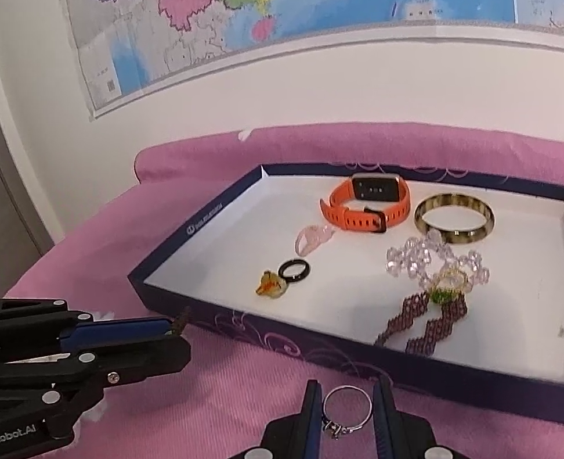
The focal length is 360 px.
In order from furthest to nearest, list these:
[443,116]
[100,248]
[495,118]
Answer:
[100,248]
[443,116]
[495,118]

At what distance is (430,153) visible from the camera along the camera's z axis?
1.104 feet

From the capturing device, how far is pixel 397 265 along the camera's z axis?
22.5cm

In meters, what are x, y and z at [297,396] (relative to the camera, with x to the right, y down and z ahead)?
(0.006, 0.083, 0.164)

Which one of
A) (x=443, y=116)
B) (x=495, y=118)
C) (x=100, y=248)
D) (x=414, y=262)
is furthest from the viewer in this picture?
(x=100, y=248)

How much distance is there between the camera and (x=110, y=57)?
1.885 feet

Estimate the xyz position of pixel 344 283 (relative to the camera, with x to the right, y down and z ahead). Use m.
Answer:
(0.040, 0.034, 0.225)

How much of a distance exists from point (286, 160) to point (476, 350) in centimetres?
34.0

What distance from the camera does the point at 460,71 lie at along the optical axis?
0.971 ft

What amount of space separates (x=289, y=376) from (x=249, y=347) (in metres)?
0.036

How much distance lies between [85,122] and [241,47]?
53.6 centimetres

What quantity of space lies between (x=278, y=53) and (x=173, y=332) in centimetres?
35.8

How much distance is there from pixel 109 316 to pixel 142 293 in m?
0.055

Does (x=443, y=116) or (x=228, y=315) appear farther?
(x=443, y=116)

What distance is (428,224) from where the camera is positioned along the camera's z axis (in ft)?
0.786

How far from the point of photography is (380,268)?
8.95 inches

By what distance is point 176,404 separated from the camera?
0.180 m

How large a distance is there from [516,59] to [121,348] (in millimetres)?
373

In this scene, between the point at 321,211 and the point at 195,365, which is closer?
the point at 195,365

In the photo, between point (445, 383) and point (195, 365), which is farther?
point (195, 365)

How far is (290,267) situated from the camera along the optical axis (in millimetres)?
255

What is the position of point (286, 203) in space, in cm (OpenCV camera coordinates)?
(0.4, -2.5, 34.0)

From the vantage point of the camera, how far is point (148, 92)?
22.32 inches
